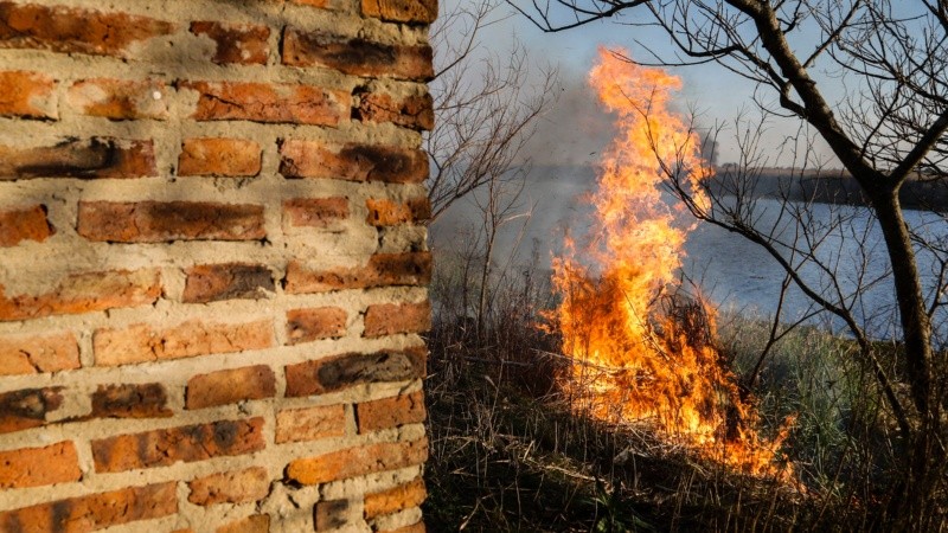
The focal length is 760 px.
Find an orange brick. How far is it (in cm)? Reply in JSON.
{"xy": [168, 220], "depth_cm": 91.8}
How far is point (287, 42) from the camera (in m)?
0.959
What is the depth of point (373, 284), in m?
1.050
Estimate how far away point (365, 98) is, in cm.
101.8
